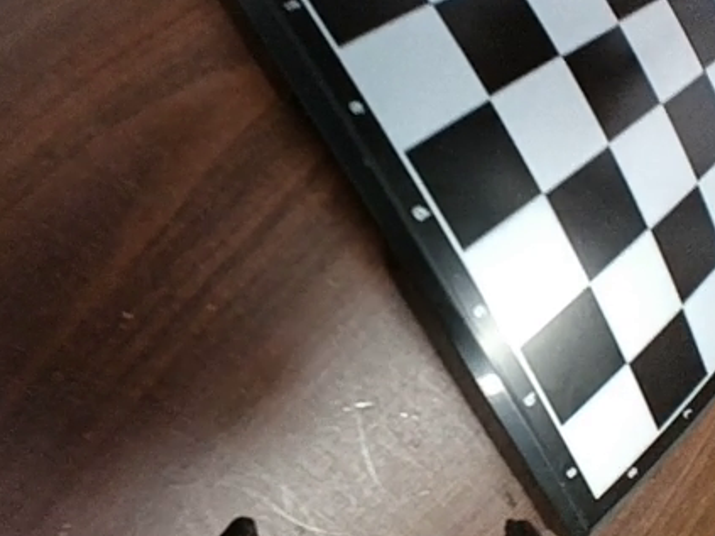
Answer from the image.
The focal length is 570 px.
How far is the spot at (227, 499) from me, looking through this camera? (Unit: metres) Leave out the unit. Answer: 0.148
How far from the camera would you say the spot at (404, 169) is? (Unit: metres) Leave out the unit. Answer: 0.145
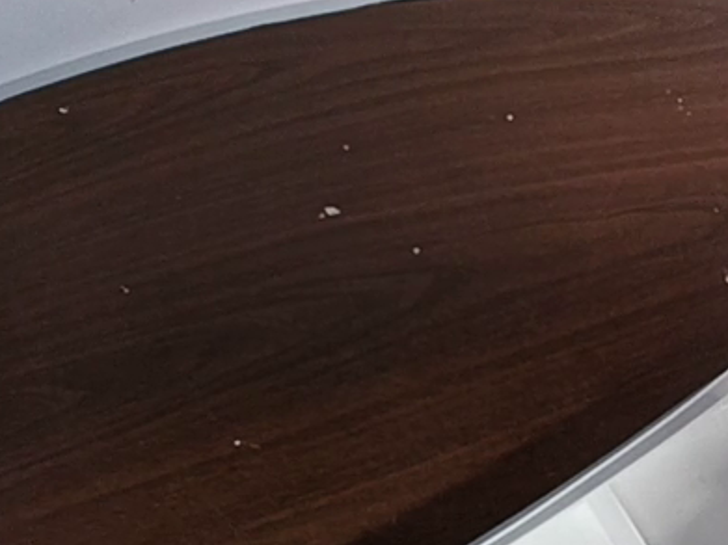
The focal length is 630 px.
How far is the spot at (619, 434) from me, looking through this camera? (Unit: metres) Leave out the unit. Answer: 0.305
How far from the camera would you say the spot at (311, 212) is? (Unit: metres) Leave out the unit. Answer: 0.364
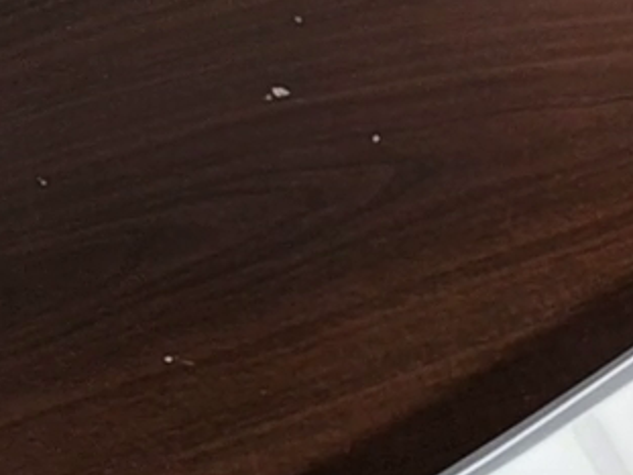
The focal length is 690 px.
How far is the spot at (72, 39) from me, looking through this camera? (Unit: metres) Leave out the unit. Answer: 0.354
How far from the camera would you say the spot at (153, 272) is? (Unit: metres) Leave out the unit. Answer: 0.308
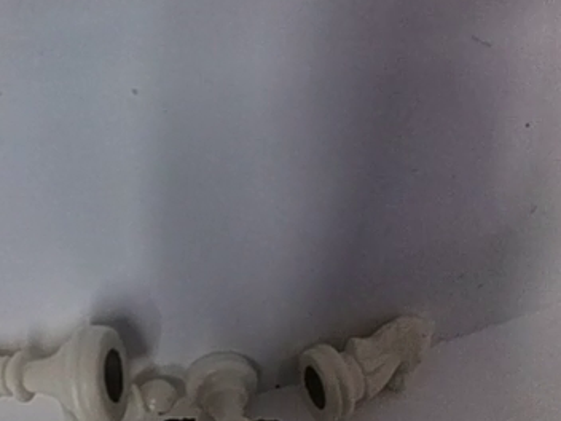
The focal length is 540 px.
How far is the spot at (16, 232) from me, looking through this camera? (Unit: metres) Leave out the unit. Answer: 0.085
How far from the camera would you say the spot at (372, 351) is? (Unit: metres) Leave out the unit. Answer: 0.116
